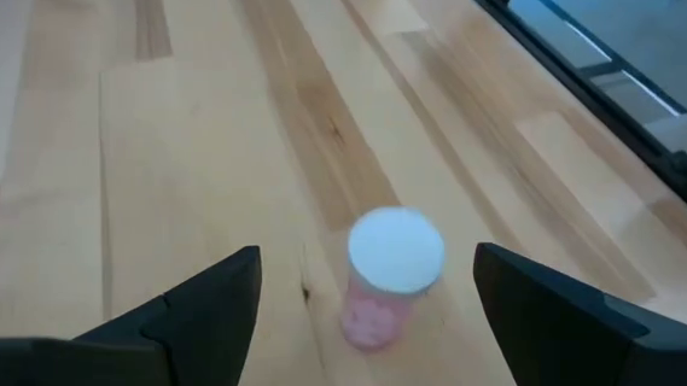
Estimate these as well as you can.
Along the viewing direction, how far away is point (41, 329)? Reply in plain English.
Point (41, 329) sits about 0.143 meters away.
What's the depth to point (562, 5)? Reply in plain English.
It's about 2.072 meters away.
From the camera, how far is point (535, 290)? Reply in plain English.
I'd say 0.080 meters.
